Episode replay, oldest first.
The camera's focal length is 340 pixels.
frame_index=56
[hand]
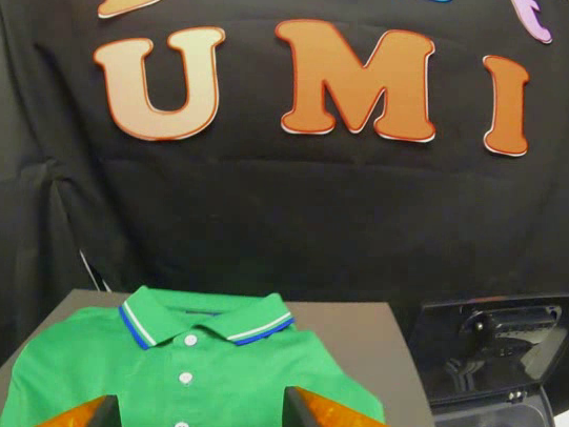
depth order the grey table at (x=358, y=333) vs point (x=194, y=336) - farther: The grey table at (x=358, y=333).
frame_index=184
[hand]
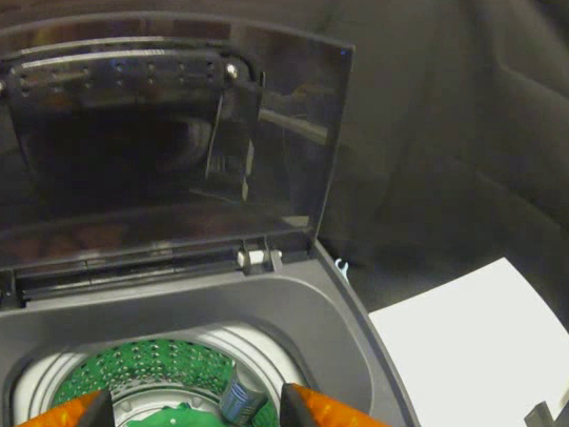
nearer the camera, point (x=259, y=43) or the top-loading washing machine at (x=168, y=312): Point (x=259, y=43).
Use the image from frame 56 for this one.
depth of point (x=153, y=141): 81.2 cm.
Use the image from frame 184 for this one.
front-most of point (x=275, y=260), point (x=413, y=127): Point (x=275, y=260).
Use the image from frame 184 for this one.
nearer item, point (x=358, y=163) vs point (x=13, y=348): Point (x=13, y=348).
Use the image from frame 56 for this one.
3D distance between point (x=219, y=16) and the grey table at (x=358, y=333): 79.7 cm.
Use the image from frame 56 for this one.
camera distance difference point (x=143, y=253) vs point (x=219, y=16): 26.7 cm.
